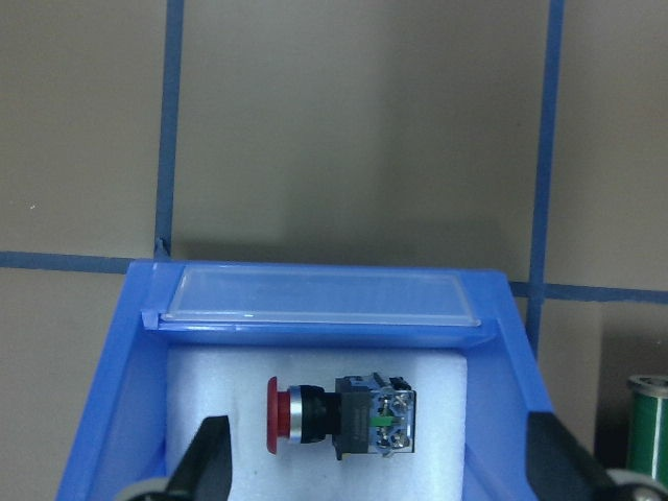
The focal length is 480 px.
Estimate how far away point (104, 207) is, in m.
0.291
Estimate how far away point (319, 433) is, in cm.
25.1
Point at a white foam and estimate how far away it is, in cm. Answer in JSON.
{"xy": [214, 380], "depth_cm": 26.8}
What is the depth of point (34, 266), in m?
0.289
